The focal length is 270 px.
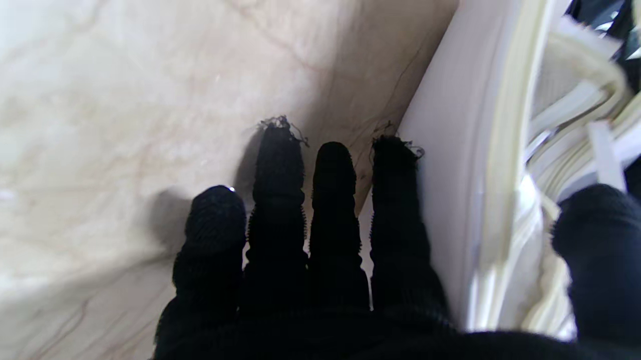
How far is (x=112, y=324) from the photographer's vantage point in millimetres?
99

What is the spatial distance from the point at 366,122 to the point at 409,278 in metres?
0.107

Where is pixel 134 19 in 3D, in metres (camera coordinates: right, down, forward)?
(-0.044, -0.038, 0.065)

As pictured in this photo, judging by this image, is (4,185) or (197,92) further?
(197,92)

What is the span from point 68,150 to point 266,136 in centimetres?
6.1

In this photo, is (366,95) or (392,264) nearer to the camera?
(392,264)

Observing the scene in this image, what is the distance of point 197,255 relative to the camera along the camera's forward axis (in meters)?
0.084

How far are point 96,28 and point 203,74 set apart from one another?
0.027 meters

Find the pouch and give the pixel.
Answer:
(451,150)

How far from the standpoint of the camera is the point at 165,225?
97 millimetres

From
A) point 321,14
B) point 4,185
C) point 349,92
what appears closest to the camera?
point 4,185

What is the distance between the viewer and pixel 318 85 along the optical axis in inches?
4.85

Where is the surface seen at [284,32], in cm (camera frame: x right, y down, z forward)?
(-1.3, -5.3, 9.8)

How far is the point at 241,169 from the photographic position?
11.2 centimetres

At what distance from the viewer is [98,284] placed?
0.088 meters

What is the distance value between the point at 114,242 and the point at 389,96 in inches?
6.38

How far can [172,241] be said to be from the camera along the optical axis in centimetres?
10.2

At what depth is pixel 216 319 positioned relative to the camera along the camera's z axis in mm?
76
